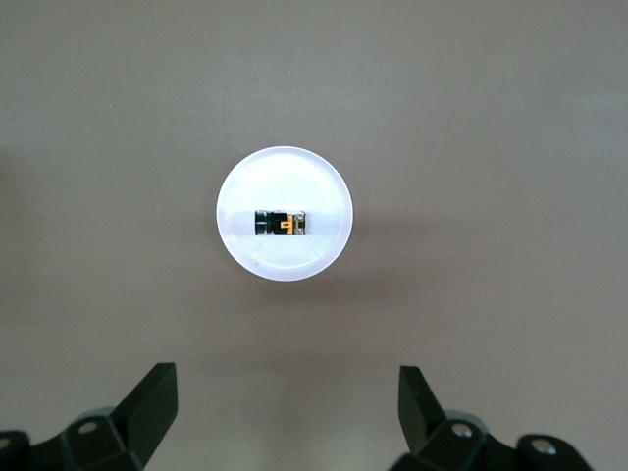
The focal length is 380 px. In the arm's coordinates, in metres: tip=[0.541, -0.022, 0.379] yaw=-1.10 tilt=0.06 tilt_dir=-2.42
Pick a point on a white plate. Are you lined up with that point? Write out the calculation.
White plate: at (290, 179)
Spot straight below the gripper: (301, 234)
Error right in the image: about -0.014 m
Error up in the image: about 0.074 m
Image right, in the arm's axes = (cos(yaw), sin(yaw)) = (cos(-1.10), sin(-1.10)) = (0.454, -0.891)
Image up, in the arm's axes = (-sin(yaw), cos(yaw)) = (0.891, 0.454)
Move = error right * image right + error up * image up = -0.014 * (0.454, -0.891) + 0.074 * (0.891, 0.454) = (0.060, 0.046) m
New position = tip + move = (0.541, -0.022) + (0.060, 0.046) = (0.601, 0.024) m
Length of the move = sqrt(0.060^2 + 0.046^2) = 0.076 m
Lined up (within 0.02 m)? 0.076 >= 0.02, so no
